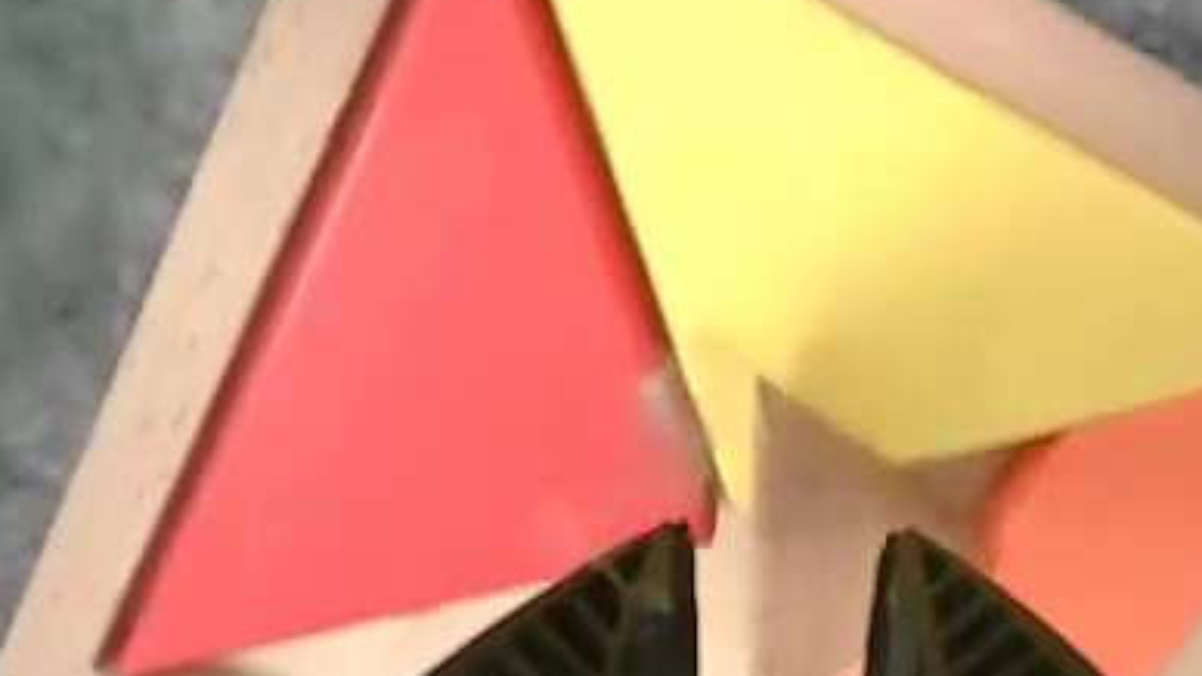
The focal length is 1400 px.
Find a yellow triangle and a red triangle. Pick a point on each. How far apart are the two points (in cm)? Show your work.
Yellow triangle: at (865, 240), depth ~ 13.8 cm
Red triangle: at (447, 426), depth ~ 14.7 cm
Difference across the image ~ 4.7 cm
Depth difference = 14.7 - 13.8 = 0.9 cm
Straight-line distance = sqrt(difference across the image**2 + depth difference**2) = sqrt(4.7**2 + 0.9**2) = 4.8 cm
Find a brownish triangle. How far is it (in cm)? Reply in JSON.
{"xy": [831, 497], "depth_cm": 13.7}
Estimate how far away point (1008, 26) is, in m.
0.130
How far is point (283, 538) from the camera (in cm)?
15.3
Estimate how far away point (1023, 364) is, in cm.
14.3
